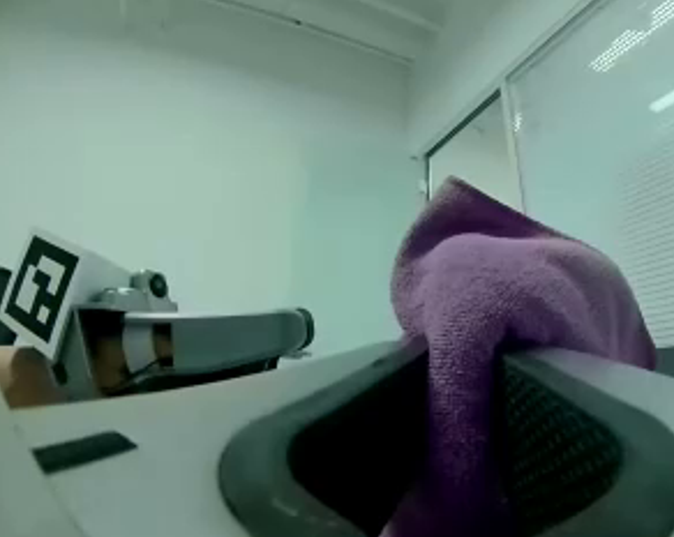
- Could you estimate how far the spot at x=153, y=24 is from the camera (metres)?
- 2.30 m.
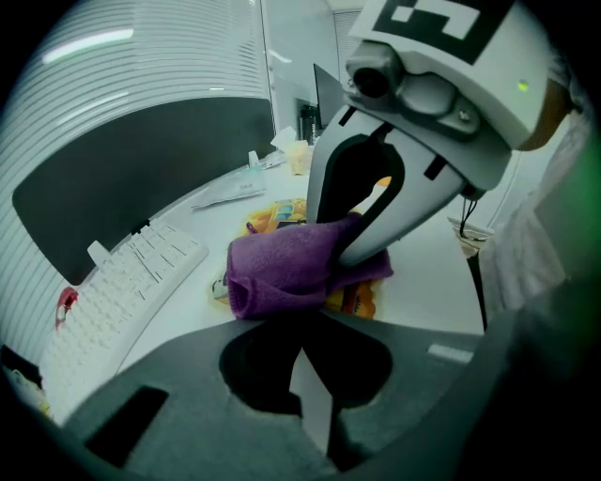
- Could you estimate how far the spot at x=392, y=314 is from the camera (metres)?
- 0.10 m.
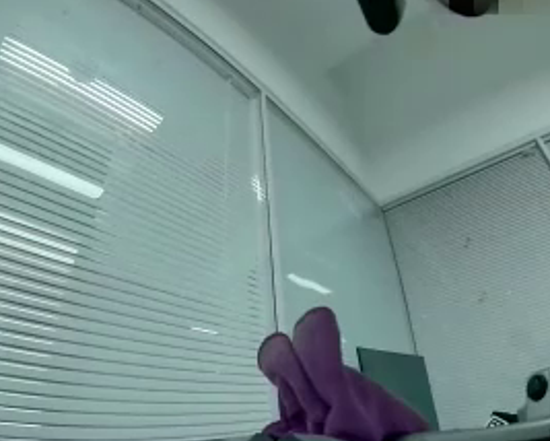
- Could you estimate how far the spot at x=64, y=262 is from the camera (metres)?
- 0.49 m.
